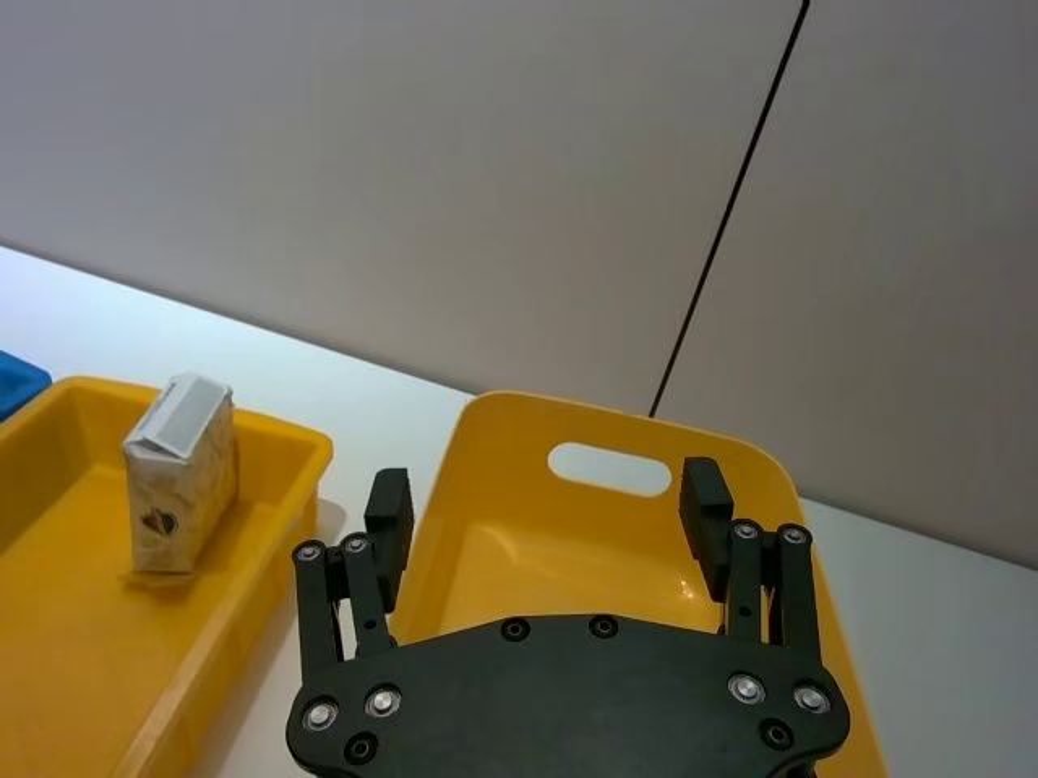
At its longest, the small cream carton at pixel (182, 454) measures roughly 12 centimetres.
